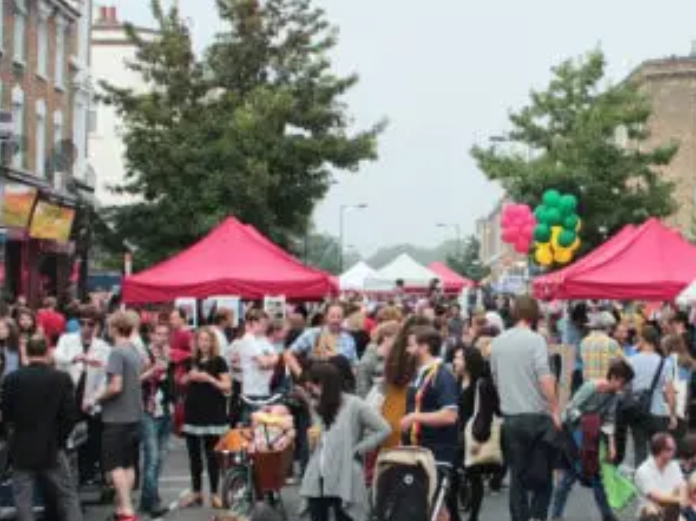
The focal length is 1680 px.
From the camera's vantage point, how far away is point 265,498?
14.9m

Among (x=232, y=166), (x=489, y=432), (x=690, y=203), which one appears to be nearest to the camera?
(x=489, y=432)

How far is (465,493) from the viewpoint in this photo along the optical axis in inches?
563

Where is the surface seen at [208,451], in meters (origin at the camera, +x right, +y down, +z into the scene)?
(-1.27, 1.74, 15.34)

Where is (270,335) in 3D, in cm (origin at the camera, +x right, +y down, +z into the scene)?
(-84, 82, 1814)

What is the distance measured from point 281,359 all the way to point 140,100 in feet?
76.8

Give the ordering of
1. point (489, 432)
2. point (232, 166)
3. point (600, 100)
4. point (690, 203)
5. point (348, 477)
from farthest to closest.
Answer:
point (690, 203), point (600, 100), point (232, 166), point (489, 432), point (348, 477)

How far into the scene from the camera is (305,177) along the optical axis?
4016 cm

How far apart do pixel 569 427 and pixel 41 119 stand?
27.3 m

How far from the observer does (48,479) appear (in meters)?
12.4

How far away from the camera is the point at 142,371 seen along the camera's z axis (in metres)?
14.7

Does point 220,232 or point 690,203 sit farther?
point 690,203

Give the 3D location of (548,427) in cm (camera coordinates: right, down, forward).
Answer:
(159, 133, 1326)

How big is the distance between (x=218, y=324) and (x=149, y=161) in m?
21.1

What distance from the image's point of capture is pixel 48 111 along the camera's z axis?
1602 inches

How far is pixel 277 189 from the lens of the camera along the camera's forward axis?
130 ft

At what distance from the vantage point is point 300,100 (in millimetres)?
40220

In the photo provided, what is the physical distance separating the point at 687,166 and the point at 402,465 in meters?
53.9

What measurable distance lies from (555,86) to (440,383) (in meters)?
39.1

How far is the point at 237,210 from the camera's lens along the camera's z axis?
126 ft

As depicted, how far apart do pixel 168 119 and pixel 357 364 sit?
22.1 meters

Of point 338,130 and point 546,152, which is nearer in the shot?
point 338,130

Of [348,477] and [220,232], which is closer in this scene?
[348,477]
